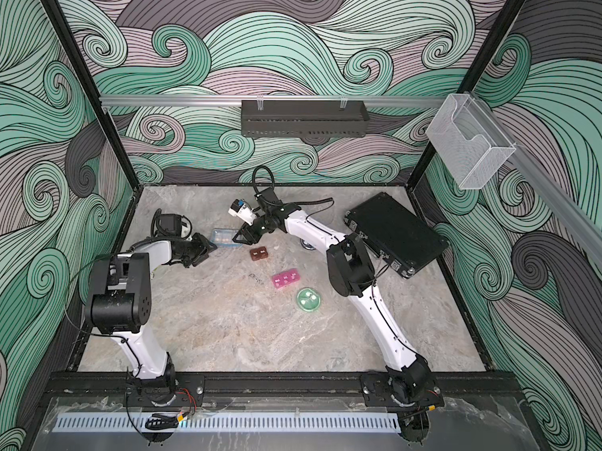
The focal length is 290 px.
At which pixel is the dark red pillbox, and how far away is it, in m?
(258, 253), 0.993 m
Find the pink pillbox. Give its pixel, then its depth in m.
(280, 279), 0.940 m
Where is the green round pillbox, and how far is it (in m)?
(308, 299), 0.898 m
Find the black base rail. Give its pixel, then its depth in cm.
(77, 386), 76.2 cm
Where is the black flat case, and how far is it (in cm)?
(405, 242), 99.7 cm
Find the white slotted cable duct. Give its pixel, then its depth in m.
(360, 422), 0.710 m
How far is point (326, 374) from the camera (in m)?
0.779
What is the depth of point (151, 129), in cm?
108.0
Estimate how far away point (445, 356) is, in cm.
80.9
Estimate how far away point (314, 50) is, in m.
0.871
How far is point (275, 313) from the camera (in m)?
0.884
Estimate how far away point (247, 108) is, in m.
0.965
